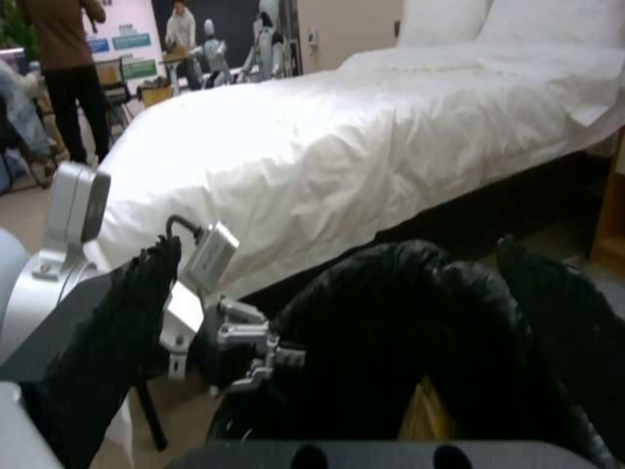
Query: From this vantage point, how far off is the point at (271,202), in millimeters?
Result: roughly 693mm
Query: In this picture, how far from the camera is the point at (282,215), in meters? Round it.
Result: roughly 0.71m
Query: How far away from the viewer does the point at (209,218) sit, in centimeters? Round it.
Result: roughly 65cm
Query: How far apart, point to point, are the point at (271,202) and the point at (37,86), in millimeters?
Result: roughly 3327mm
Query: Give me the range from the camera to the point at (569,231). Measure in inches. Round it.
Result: roughly 53in
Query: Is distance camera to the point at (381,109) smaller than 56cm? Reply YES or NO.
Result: NO
